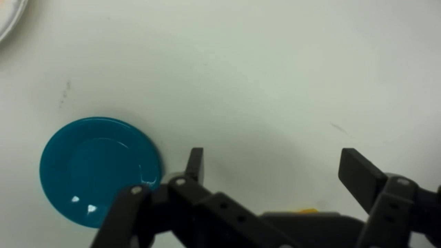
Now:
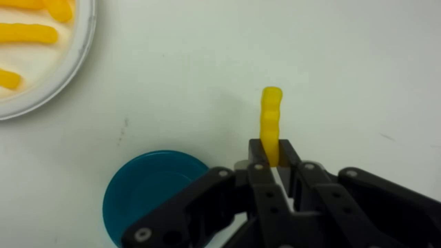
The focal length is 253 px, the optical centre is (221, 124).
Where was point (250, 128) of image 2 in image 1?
[196, 103]
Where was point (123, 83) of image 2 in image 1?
[66, 43]
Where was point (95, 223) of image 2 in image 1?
[37, 181]
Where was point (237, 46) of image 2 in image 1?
[186, 15]
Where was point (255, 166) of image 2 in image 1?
on the gripper
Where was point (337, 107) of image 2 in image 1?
[289, 90]
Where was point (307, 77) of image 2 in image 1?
[259, 55]
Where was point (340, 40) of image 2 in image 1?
[299, 18]
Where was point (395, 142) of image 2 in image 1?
[347, 133]
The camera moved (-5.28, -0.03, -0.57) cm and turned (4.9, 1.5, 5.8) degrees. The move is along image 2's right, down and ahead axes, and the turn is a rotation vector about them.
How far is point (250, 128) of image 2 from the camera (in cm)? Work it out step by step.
In image 1: (196, 103)
Lens distortion: small
With the camera's turn undone = (196, 103) rotated by (-4.9, -1.5, -5.8) degrees = (188, 128)
Shift in x = 188 - 250 = -62 px
Pixels from centre = 188 - 221 = -33 px
Depth = (focal length * move right - pixels from centre * move ahead) / shift = (253 * (-5.28) - (-33) * (-0.57)) / (-62) = (-1335.84 - 18.81) / (-62) = -1354.65 / (-62) = 21.8 cm
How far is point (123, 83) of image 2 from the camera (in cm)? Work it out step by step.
In image 1: (66, 43)
Lens distortion: small
With the camera's turn undone = (66, 43) rotated by (-4.9, -1.5, -5.8) degrees = (54, 81)
Shift in x = 54 - 123 = -69 px
Pixels from centre = 54 - 221 = -167 px
Depth = (focal length * move right - pixels from centre * move ahead) / shift = (253 * (-5.28) - (-167) * (-0.57)) / (-69) = (-1335.84 - 95.19) / (-69) = -1431.03 / (-69) = 20.7 cm
